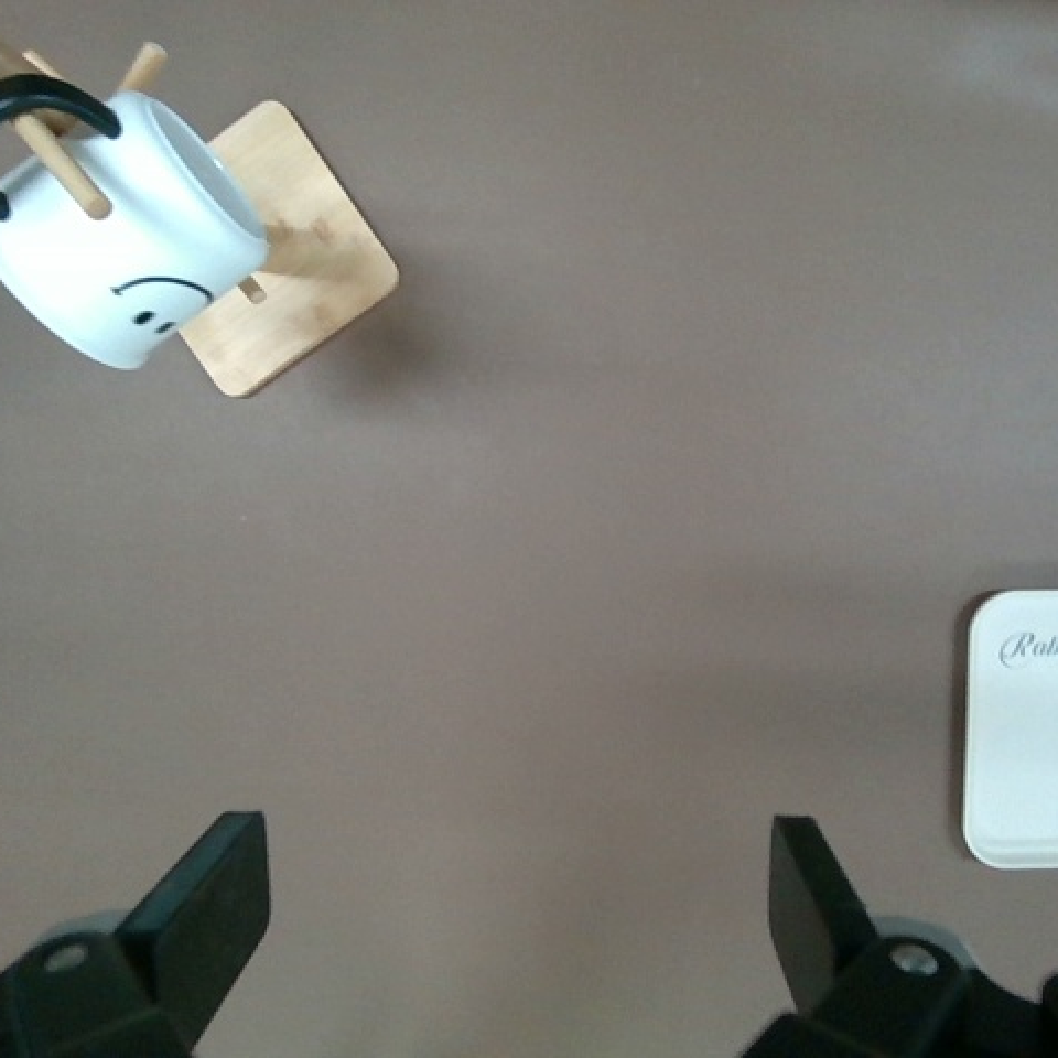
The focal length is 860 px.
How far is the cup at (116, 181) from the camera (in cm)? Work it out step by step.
Physical span ~ 10.1 cm
Opposite edges: (1, 278), (186, 124)
Apparent span = sqrt((186 - 1)**2 + (278 - 124)**2) = 241 px
Depth = focal length * physical span / apparent span = 860 * 10.1 / 241 = 36.0 cm
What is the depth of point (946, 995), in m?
0.098
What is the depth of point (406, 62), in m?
0.619
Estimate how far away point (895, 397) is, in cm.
64.3
